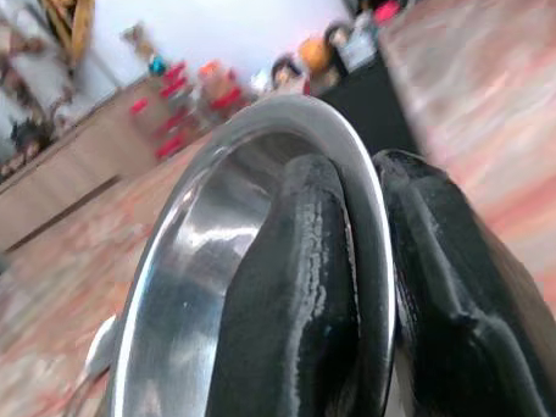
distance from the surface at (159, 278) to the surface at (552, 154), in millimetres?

It comes to 201mm.

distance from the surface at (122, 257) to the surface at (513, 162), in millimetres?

It comes to 497mm.

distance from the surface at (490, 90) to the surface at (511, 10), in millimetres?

It comes to 191mm.

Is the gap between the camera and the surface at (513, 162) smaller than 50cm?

Yes.

